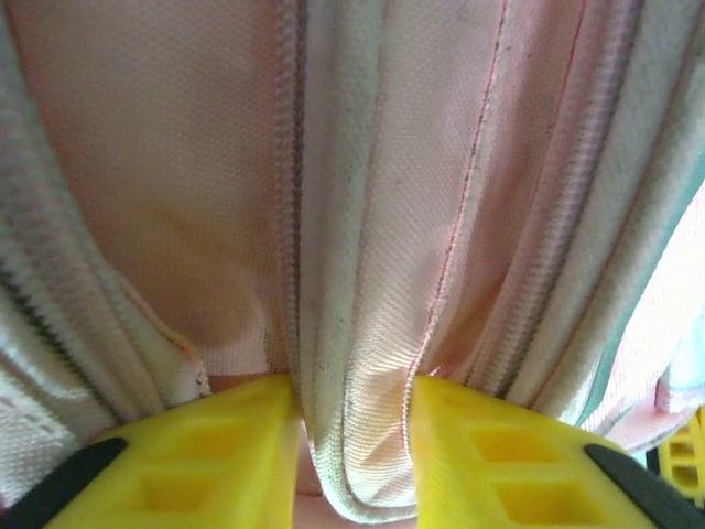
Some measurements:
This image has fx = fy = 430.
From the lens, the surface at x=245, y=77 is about 7 cm away.
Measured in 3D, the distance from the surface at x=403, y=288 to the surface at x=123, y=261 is 5 cm.
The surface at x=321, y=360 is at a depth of 8 cm.
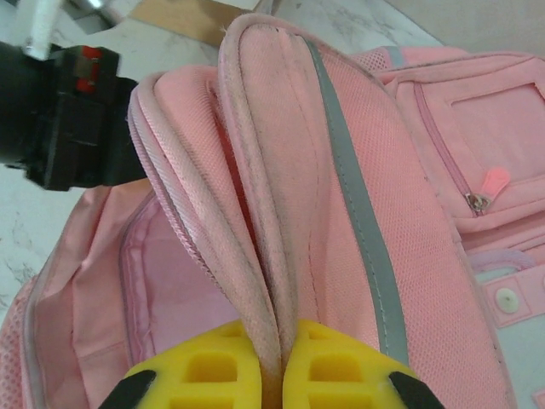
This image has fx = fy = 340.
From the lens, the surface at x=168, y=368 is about 6 cm away.
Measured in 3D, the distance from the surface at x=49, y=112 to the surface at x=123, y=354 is 15 cm.
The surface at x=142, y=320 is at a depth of 23 cm.
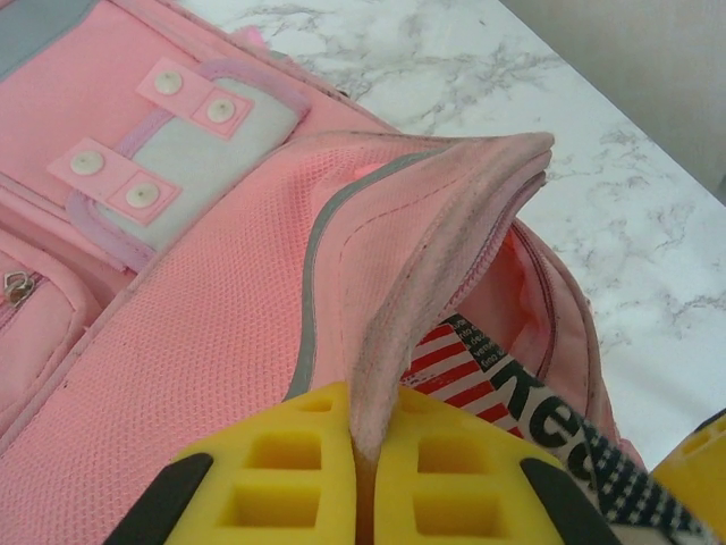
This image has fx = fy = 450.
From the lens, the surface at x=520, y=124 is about 44 cm away.
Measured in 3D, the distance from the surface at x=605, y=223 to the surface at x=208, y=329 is 36 cm.
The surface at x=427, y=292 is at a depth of 8 cm.
